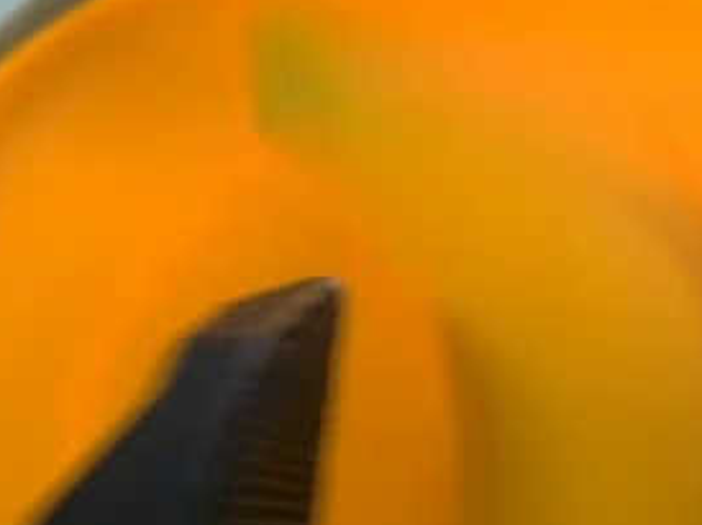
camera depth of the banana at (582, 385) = 13.2 cm
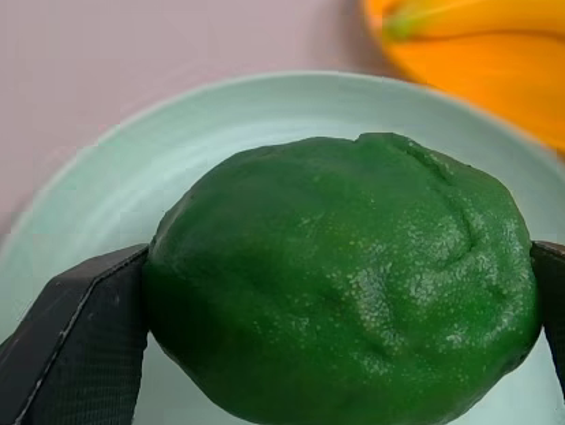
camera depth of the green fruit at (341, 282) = 7.5 cm
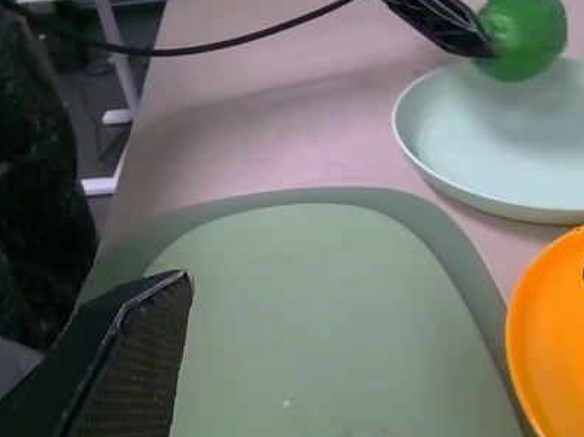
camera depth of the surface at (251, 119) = 44.4 cm
